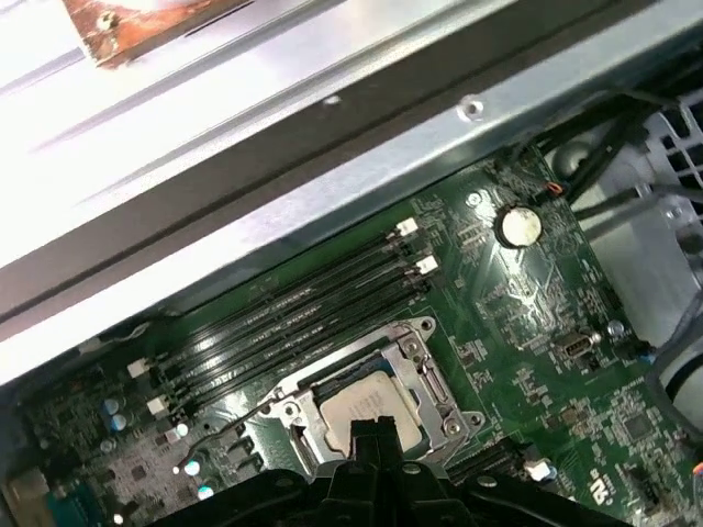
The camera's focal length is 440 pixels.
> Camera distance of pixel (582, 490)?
227 millimetres
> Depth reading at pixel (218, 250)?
77 millimetres
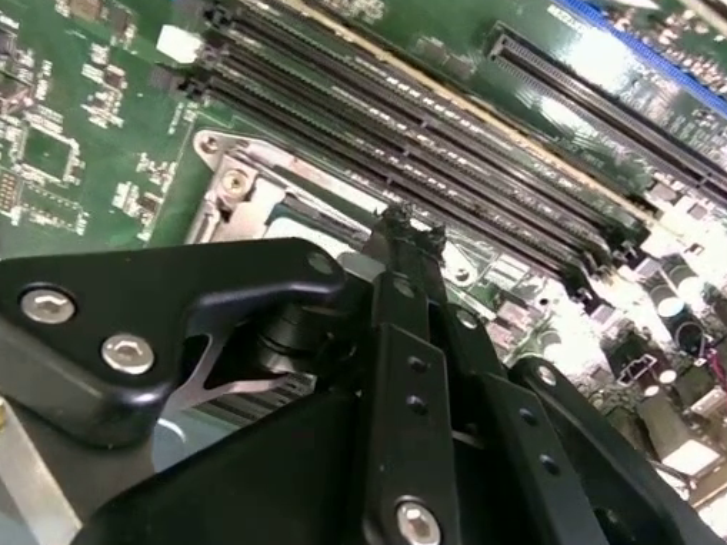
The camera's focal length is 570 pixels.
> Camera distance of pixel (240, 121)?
172 millimetres
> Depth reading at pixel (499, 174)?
175 millimetres
